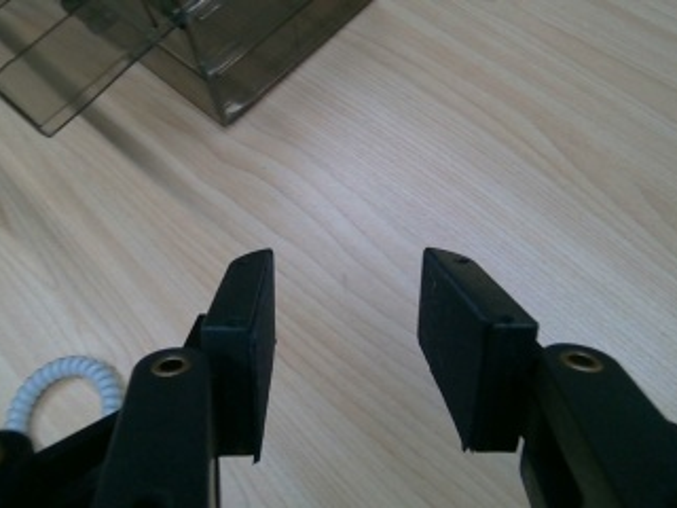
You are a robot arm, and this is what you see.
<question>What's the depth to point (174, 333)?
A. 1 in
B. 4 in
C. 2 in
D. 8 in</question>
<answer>D.</answer>
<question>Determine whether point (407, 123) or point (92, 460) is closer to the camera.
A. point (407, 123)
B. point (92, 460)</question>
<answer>B.</answer>
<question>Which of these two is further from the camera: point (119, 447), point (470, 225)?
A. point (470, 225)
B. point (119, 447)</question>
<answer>A.</answer>
